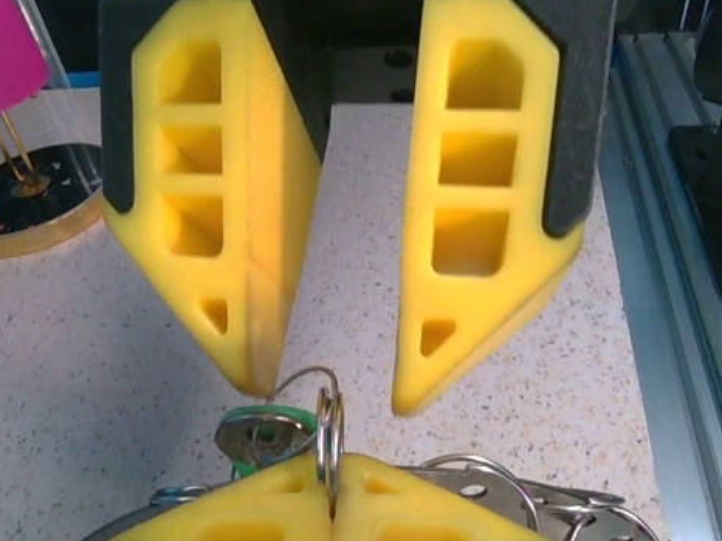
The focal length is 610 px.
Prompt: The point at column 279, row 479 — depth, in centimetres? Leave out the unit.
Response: 8.2

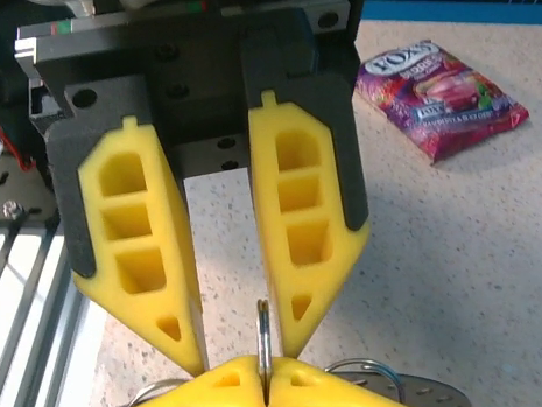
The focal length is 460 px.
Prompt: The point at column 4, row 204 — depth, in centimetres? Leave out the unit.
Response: 36.9

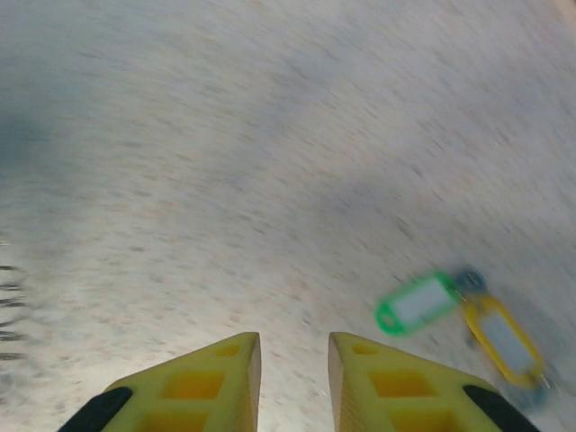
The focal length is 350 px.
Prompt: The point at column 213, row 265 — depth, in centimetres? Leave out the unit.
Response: 21.3

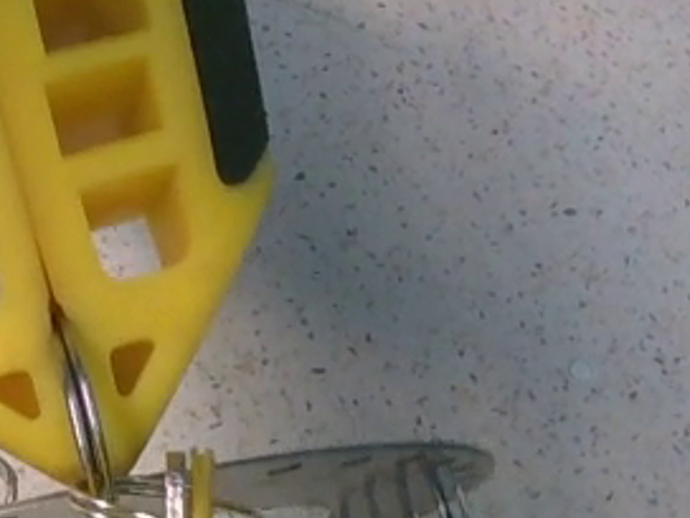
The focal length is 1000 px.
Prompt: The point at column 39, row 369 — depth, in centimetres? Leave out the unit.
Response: 9.9

